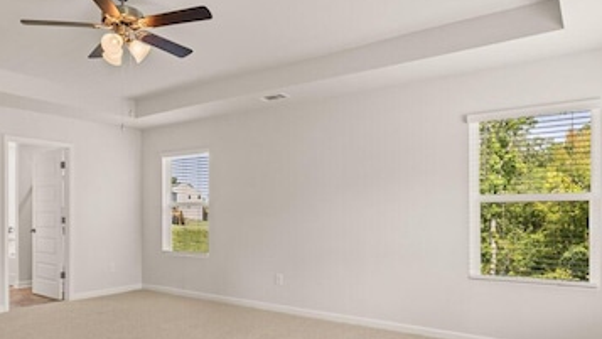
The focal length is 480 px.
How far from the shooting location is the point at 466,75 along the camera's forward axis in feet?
15.5

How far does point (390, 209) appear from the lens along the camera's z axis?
5.00m

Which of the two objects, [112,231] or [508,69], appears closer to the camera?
[508,69]

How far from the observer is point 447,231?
4715 millimetres

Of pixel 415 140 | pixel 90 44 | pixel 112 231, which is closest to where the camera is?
pixel 90 44

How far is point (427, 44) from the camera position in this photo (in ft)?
13.9

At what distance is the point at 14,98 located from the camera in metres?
4.88

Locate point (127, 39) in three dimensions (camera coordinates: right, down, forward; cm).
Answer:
(-119, -88, 318)

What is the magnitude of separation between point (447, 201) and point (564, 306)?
1.21 m

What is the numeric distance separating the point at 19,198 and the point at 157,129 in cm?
279

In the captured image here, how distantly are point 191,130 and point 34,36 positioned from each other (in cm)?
281

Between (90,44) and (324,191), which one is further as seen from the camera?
(324,191)

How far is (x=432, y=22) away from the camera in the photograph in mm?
4114

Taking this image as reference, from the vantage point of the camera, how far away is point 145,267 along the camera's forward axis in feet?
22.4

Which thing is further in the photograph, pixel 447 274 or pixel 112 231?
pixel 112 231

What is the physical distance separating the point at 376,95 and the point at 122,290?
14.2 ft

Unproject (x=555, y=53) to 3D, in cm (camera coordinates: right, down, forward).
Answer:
(194, -89, 433)

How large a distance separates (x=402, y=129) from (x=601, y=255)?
1.89m

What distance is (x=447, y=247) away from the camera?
4699mm

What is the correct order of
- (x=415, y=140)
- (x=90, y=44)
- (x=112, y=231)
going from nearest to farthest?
(x=90, y=44), (x=415, y=140), (x=112, y=231)

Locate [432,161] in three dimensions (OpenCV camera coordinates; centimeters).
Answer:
(118, -6, 482)

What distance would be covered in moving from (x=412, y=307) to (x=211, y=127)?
3.30 m

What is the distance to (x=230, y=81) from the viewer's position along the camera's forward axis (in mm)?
5329
